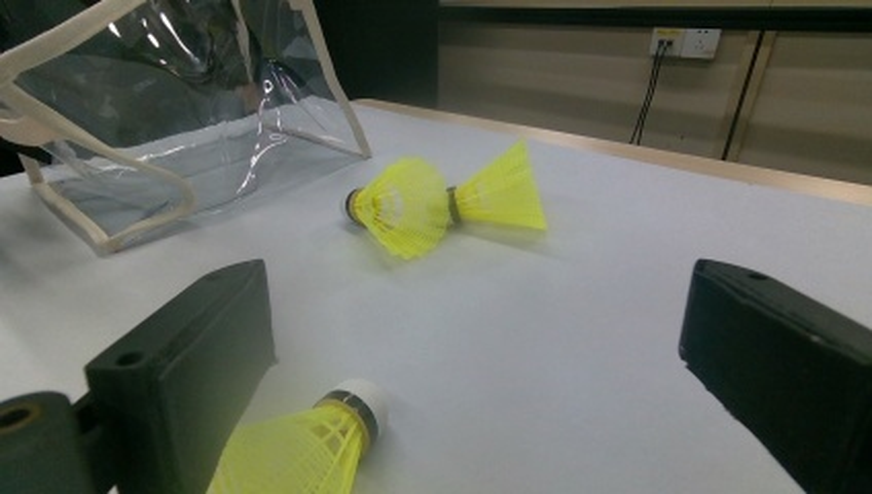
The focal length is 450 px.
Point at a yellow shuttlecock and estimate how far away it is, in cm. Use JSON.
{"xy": [397, 206], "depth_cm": 30.0}
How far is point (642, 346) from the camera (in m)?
0.216
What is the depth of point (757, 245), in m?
0.286
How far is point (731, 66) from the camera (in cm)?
123.0
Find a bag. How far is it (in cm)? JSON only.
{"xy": [134, 87], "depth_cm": 29.6}
